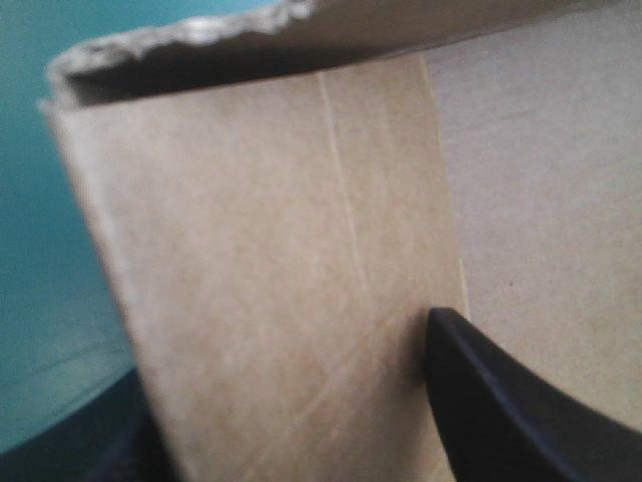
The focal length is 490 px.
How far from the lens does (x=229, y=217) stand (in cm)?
7.3

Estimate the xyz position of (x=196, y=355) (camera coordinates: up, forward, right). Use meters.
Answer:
(-0.019, 0.067, -0.016)

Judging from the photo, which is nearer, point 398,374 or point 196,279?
point 196,279

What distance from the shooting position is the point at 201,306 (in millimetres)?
68

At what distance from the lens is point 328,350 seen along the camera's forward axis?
0.093 metres

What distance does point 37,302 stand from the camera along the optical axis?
0.625 feet

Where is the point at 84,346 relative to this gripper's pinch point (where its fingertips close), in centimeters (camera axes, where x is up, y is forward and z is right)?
(-1.9, 7.3, -9.1)

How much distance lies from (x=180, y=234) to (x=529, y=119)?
143 millimetres

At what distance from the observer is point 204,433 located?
0.221 ft

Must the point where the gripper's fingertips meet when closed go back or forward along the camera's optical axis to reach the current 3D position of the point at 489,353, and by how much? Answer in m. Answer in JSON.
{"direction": "back", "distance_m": 0.028}

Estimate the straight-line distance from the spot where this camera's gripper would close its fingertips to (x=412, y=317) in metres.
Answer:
0.025

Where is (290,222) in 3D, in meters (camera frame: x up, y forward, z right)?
(-0.001, 0.085, -0.005)

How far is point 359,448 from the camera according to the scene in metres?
0.100

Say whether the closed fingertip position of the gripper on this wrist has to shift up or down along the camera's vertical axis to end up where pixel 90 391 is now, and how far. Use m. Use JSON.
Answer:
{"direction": "down", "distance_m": 0.036}

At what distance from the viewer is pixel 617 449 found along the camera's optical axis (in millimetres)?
63

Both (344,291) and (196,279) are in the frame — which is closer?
(196,279)

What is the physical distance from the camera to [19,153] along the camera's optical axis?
0.612 feet

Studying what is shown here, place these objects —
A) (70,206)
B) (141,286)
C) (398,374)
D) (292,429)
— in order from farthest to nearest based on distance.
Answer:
(70,206) > (398,374) > (292,429) > (141,286)

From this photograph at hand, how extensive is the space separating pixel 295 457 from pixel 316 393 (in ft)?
0.035

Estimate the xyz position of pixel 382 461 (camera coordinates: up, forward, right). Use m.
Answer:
(-0.053, 0.108, 0.014)

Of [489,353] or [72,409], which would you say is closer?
[489,353]

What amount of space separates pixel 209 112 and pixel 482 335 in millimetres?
69

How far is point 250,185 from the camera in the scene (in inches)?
3.05

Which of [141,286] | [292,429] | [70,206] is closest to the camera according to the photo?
[141,286]

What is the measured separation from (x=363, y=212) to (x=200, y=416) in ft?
0.185
